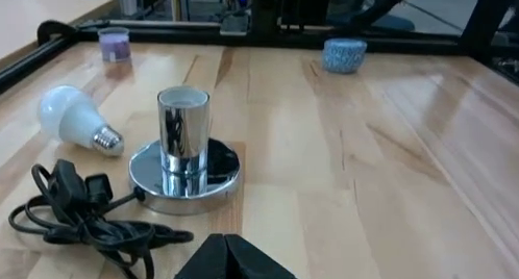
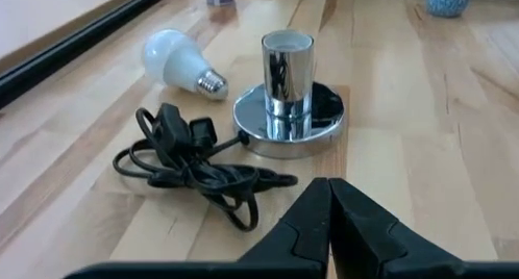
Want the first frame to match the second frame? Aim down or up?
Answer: down
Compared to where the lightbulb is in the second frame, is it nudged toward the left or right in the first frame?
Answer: left
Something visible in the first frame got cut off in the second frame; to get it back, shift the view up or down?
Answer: up
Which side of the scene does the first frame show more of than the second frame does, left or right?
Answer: right
